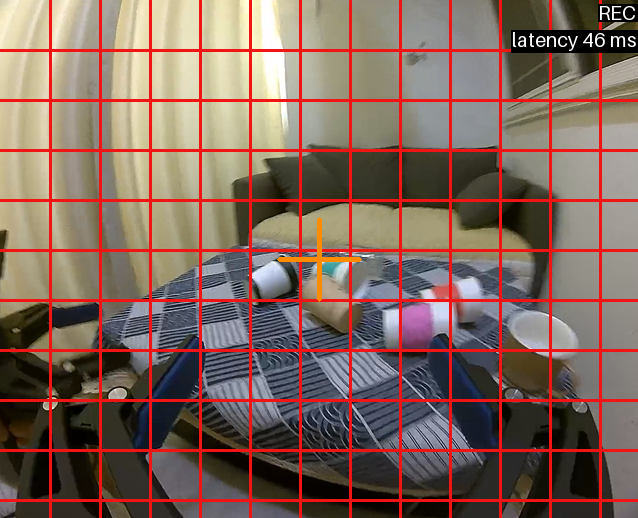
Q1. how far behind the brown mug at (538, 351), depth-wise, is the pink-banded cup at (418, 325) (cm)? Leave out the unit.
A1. 10.8

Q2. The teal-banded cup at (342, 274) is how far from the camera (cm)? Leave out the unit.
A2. 46.1

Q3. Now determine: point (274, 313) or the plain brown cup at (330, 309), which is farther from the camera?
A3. point (274, 313)

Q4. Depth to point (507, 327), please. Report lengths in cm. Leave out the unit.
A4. 36.2

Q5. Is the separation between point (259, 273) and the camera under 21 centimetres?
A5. No

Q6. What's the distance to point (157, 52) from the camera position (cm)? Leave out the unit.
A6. 78.0

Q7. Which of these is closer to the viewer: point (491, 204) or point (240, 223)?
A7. point (491, 204)

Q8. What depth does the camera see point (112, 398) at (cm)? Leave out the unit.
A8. 6.3

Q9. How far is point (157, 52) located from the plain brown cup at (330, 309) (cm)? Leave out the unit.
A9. 124.9

